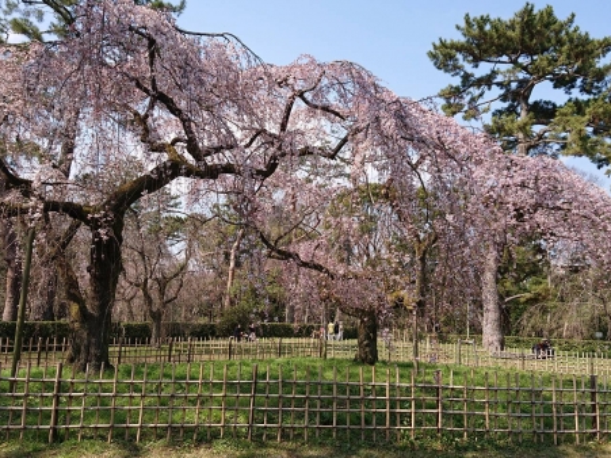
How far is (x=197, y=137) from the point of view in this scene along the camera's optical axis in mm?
6697

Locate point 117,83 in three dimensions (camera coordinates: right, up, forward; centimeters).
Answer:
(-232, 180, 661)

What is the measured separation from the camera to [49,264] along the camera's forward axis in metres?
8.63

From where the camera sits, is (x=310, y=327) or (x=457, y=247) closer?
(x=457, y=247)

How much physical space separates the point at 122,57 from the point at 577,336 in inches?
923

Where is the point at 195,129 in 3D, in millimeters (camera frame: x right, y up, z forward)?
(-1363, 1237, 6650)

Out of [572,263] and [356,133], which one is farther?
[572,263]

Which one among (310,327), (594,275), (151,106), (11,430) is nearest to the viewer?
(11,430)

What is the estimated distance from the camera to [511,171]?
36.4 ft

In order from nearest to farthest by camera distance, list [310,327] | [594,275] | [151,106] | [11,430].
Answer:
[11,430] → [151,106] → [594,275] → [310,327]

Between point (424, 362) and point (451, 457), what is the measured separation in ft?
23.3

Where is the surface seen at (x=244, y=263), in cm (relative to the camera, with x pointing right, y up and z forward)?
(-98, -55, 858)

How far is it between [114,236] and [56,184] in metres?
1.03

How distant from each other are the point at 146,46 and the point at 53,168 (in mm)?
1988

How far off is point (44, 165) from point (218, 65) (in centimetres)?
252

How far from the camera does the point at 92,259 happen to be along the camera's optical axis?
8.21 meters

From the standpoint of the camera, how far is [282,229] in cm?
923

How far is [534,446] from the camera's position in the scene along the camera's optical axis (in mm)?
6462

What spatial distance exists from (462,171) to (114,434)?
5.90m

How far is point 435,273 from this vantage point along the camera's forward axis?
9.80 m

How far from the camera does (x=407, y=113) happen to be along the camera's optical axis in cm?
699

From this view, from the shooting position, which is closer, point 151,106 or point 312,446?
point 312,446

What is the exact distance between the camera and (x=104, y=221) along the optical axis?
7495mm
